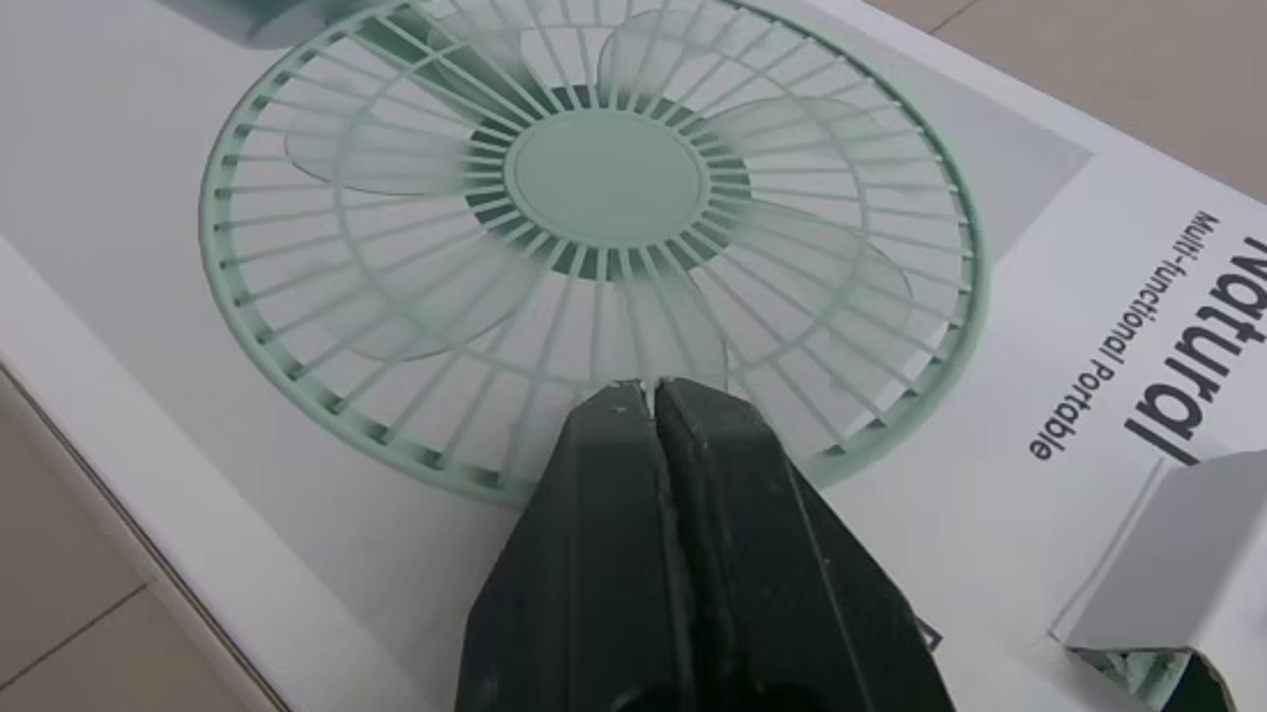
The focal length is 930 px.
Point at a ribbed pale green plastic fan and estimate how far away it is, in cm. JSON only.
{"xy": [512, 194], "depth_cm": 13.1}
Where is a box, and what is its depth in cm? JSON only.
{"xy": [302, 270], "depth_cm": 11.8}
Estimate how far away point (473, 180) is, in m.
0.131
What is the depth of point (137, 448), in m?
0.100
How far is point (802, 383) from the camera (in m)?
0.114
